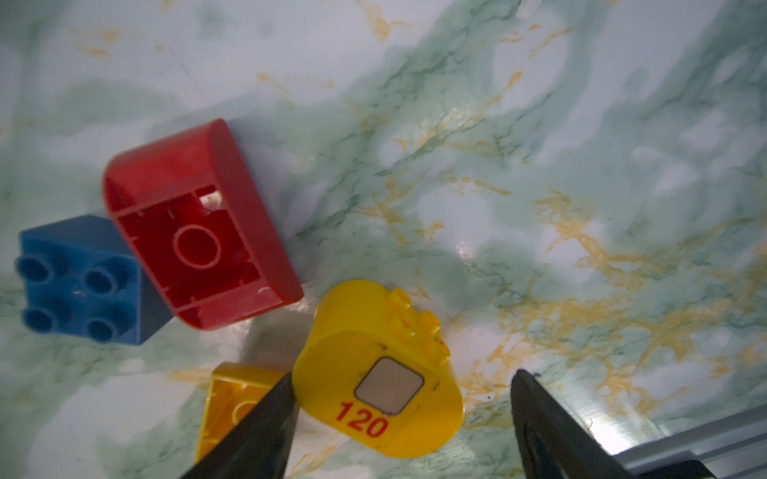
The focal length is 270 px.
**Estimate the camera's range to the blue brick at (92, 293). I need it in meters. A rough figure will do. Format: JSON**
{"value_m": 0.08}

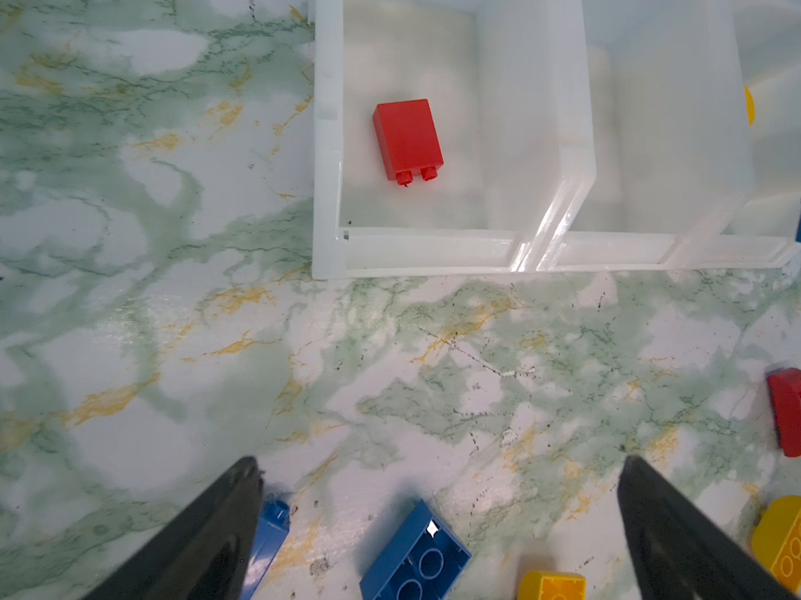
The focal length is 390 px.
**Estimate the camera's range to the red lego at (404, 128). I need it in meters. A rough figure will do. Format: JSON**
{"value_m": 0.22}

